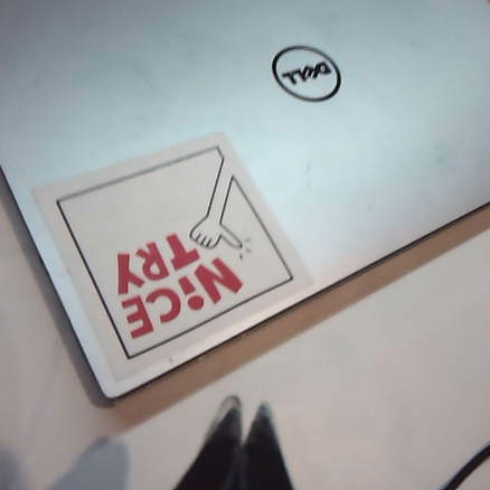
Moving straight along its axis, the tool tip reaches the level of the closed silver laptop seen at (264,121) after 0.194 m.
